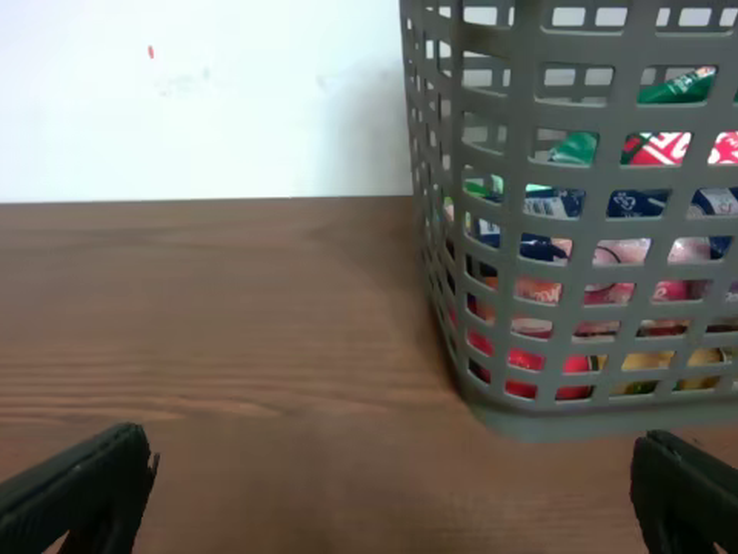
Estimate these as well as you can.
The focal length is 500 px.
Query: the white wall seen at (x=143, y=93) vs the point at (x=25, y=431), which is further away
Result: the white wall seen at (x=143, y=93)
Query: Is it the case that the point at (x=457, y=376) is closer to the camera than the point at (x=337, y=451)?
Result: no
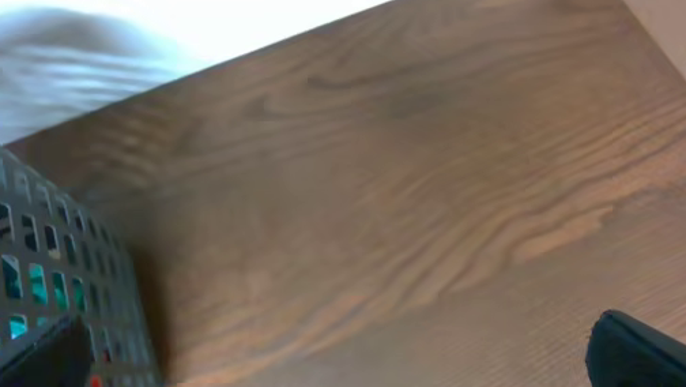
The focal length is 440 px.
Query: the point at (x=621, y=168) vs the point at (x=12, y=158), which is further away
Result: the point at (x=621, y=168)
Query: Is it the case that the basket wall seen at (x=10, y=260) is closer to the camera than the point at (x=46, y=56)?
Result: yes
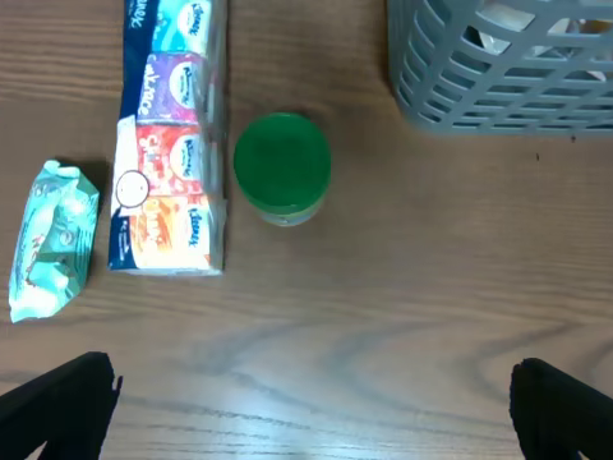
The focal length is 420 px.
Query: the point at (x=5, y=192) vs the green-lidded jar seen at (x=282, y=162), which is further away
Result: the point at (x=5, y=192)
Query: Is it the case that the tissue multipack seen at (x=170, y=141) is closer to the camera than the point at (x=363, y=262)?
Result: yes
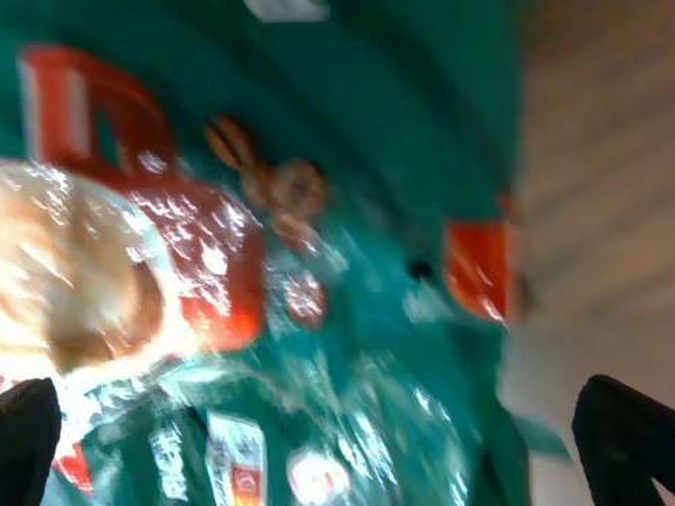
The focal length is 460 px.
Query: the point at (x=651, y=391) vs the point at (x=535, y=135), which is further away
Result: the point at (x=651, y=391)
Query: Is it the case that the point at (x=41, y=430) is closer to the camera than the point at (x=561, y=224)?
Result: yes
